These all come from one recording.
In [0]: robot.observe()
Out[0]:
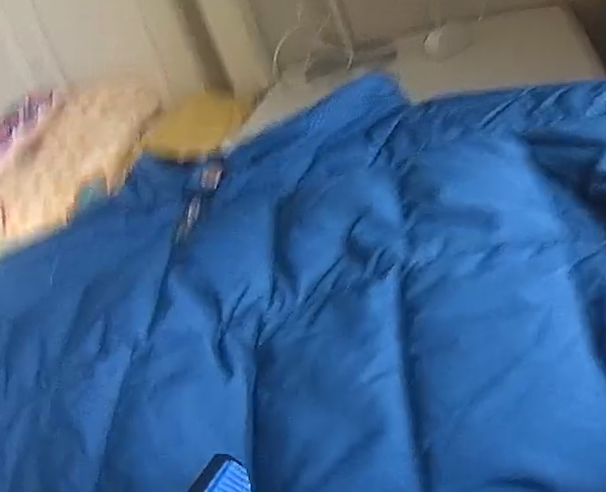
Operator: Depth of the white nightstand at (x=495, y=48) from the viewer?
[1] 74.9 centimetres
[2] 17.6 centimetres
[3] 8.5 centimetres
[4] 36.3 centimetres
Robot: [1] 74.9 centimetres
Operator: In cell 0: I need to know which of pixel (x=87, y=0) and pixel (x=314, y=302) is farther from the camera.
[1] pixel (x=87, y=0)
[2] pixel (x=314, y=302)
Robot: [1] pixel (x=87, y=0)
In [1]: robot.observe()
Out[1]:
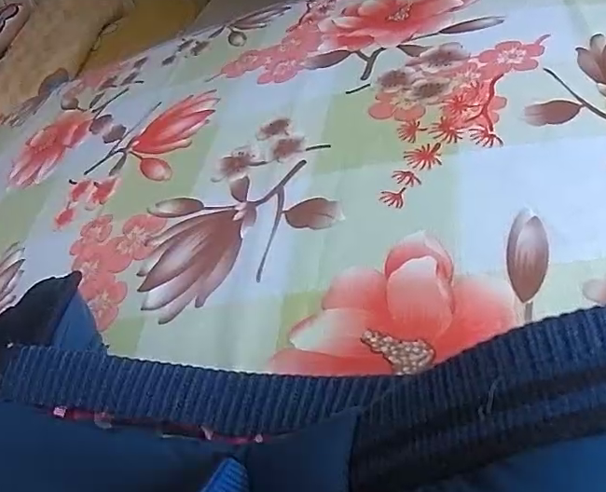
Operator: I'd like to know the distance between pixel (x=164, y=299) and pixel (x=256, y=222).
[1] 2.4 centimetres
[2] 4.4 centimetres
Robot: [2] 4.4 centimetres
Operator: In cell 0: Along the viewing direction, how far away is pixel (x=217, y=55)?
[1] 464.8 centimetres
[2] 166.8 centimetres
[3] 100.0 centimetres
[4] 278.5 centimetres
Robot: [3] 100.0 centimetres
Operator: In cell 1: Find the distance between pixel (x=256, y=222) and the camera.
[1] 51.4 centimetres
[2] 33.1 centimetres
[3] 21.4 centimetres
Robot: [3] 21.4 centimetres
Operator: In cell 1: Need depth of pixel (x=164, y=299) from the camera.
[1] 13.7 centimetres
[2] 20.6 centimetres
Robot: [2] 20.6 centimetres
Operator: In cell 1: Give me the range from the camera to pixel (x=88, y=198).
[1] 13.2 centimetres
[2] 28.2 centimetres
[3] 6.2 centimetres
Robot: [2] 28.2 centimetres
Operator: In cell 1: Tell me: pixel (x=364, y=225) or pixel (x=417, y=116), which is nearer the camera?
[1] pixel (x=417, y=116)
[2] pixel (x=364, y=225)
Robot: [2] pixel (x=364, y=225)
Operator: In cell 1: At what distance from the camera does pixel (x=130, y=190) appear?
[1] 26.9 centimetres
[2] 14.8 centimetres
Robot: [1] 26.9 centimetres
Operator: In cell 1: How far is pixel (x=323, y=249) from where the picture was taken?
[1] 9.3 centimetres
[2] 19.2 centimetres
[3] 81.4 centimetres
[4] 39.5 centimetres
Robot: [2] 19.2 centimetres
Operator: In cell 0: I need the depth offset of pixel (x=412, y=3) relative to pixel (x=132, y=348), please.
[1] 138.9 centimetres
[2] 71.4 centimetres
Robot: [2] 71.4 centimetres
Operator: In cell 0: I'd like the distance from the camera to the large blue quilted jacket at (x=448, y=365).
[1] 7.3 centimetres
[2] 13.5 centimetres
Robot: [2] 13.5 centimetres
